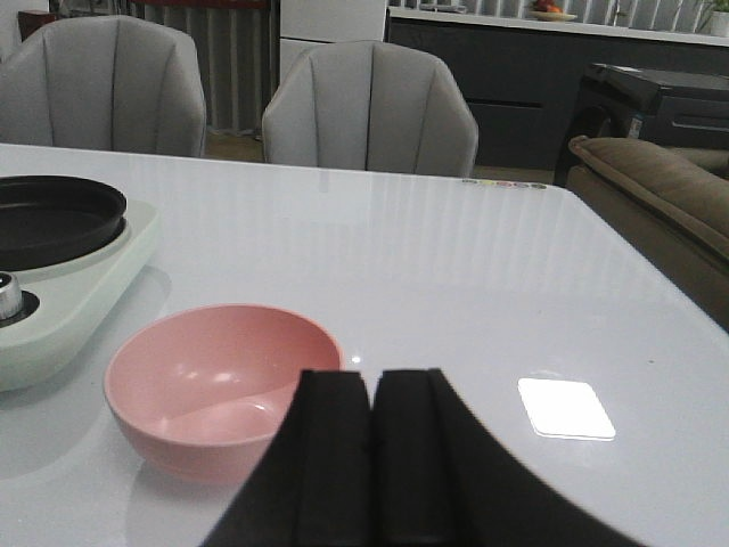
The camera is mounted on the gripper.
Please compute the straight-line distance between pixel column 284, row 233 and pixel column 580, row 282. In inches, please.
About 13.3 inches
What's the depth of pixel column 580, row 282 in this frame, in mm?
About 611 millimeters
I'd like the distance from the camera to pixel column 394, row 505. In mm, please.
About 78 millimeters
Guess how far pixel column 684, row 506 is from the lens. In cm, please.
About 34.1 centimeters
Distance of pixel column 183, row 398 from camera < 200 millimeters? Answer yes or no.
No
